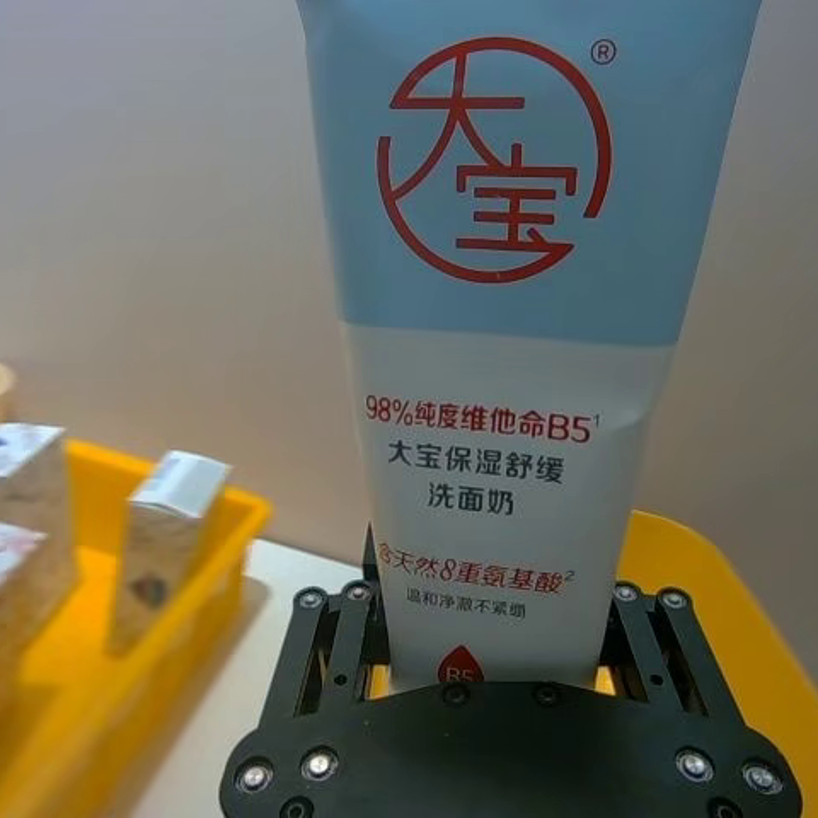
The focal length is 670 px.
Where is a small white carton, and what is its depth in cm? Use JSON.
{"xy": [172, 501], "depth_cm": 33.3}
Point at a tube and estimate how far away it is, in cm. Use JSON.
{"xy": [520, 152], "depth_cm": 8.3}
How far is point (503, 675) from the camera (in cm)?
13.5
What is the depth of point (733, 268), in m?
0.404
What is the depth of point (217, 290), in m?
0.448
